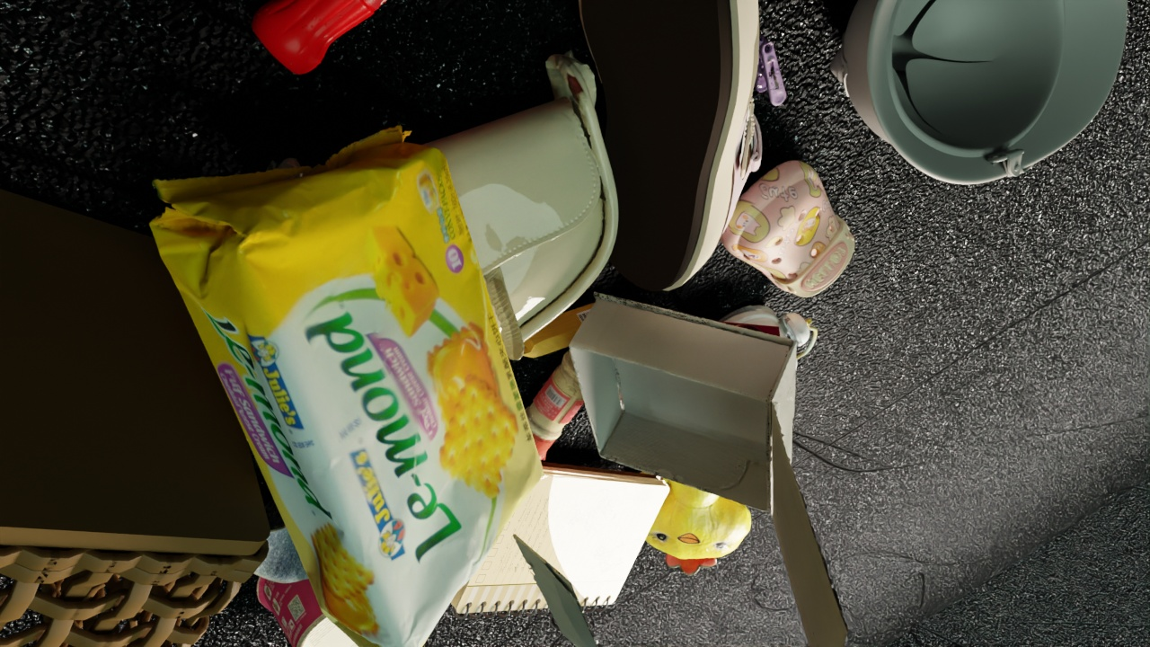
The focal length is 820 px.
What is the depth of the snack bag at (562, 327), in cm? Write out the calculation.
Edges: (524, 356), (592, 304)
Actual size ≈ 7.1 cm
Size in the image = √((592 − 524)² + (356 − 304)²) = 86 px
Depth = focal length × actual size ÷ size in the image = 820 × 7.1 ÷ 86 = 67.7 cm
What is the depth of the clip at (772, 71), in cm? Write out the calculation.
Edges: (761, 37), (777, 106)
Actual size ≈ 5.1 cm
Size in the image = √((777 − 761)² + (106 − 37)²) = 71 px
Depth = focal length × actual size ÷ size in the image = 820 × 5.1 ÷ 71 = 58.9 cm
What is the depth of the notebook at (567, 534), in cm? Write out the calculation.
Edges: (454, 610), (666, 486)
Actual size ≈ 25.0 cm
Size in the image = √((666 − 454)² + (610 − 486)²) = 246 px
Depth = focal length × actual size ÷ size in the image = 820 × 25.0 ÷ 246 = 83.3 cm
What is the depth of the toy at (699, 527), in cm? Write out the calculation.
Edges: (655, 518), (738, 547)
Actual size ≈ 10.2 cm
Size in the image = √((738 − 655)² + (547 − 518)²) = 88 px
Depth = focal length × actual size ÷ size in the image = 820 × 10.2 ÷ 88 = 95.0 cm
